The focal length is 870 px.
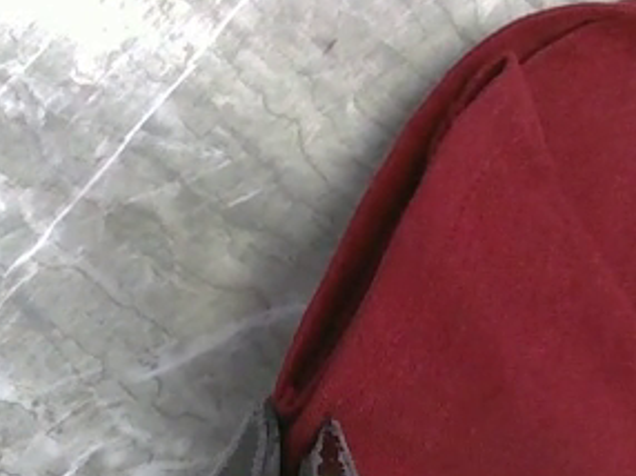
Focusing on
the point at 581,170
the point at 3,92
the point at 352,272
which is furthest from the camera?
the point at 581,170

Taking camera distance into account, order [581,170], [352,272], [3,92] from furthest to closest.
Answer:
1. [581,170]
2. [352,272]
3. [3,92]

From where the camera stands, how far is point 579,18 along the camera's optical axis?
0.652 feet

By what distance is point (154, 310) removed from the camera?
180mm

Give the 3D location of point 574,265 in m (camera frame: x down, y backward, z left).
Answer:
(0.007, -0.208, -0.062)

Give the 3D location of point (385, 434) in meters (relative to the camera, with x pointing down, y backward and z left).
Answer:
(0.046, -0.200, -0.016)

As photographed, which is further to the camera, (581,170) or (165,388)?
(581,170)

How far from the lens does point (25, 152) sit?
6.58 inches

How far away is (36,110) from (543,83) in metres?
0.11

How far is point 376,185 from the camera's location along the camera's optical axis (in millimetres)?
184

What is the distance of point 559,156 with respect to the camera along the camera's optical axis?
0.20 m

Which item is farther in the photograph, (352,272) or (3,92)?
(352,272)

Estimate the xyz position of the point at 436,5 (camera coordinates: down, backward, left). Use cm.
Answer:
(-4.9, -19.0, -2.5)

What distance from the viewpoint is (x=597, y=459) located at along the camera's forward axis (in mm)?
214

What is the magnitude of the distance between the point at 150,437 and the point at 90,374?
1.9 cm

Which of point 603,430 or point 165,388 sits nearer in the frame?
point 165,388

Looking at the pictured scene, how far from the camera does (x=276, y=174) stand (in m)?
0.18

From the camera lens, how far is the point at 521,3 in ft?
0.65

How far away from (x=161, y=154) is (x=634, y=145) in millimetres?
112

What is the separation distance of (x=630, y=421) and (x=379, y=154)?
95 millimetres

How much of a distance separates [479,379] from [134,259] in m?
0.09

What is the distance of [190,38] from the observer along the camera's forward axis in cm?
17.4

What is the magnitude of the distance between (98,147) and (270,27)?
42mm
